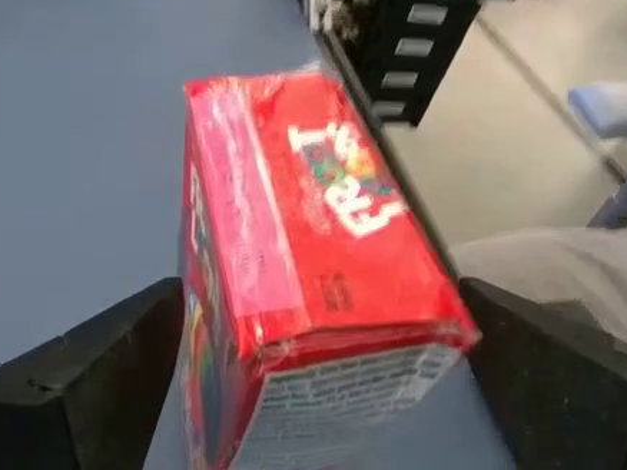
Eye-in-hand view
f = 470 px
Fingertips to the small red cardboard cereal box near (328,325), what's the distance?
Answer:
~0.038 m
